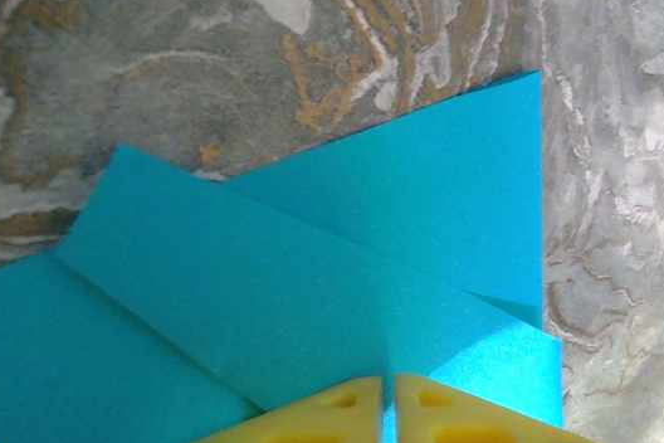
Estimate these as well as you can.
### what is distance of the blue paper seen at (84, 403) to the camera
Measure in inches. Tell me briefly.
2.3 inches.

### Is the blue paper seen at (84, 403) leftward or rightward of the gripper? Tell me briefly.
left

